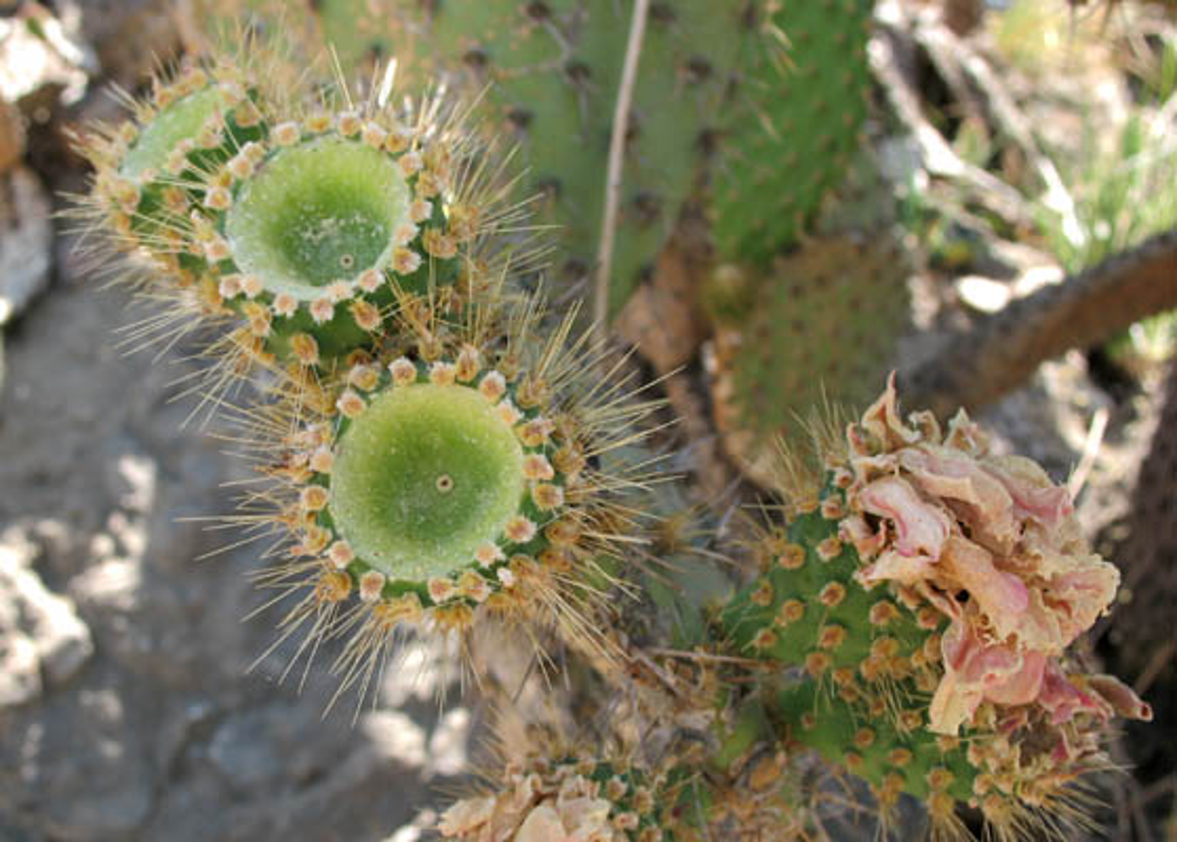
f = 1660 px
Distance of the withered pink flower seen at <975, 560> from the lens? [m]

0.232 meters

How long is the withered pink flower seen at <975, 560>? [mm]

52 millimeters

